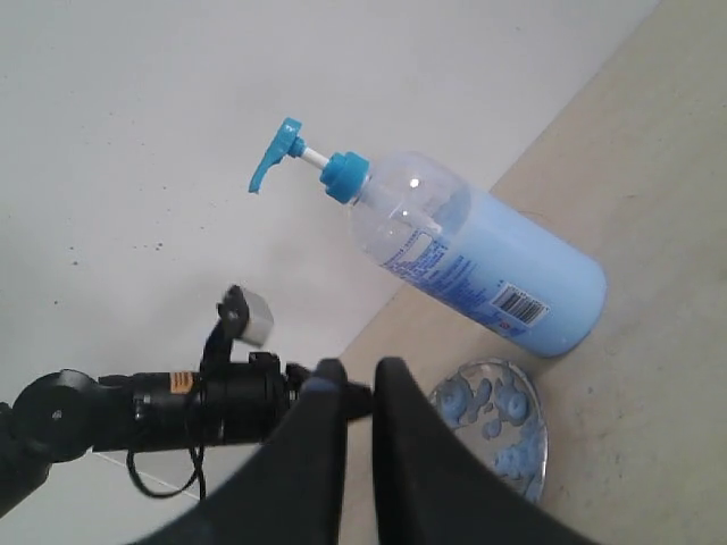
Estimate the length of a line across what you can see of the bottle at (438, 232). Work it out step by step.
Physical size ≈ 26.1 cm
Edge pixels: (273, 137), (596, 323)
Apparent size = √((596 − 273)² + (323 − 137)²) = 373 px
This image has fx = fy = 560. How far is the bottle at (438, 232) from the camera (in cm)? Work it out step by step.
Depth = focal length × physical size / apparent size = 560 × 26.1 / 373 = 39.2 cm
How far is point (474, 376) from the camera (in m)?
0.491
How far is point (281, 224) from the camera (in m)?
0.718
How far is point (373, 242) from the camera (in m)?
0.385
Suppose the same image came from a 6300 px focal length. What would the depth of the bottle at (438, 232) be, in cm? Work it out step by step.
Depth = focal length × physical size / apparent size = 6300 × 26.1 / 373 = 440.8 cm
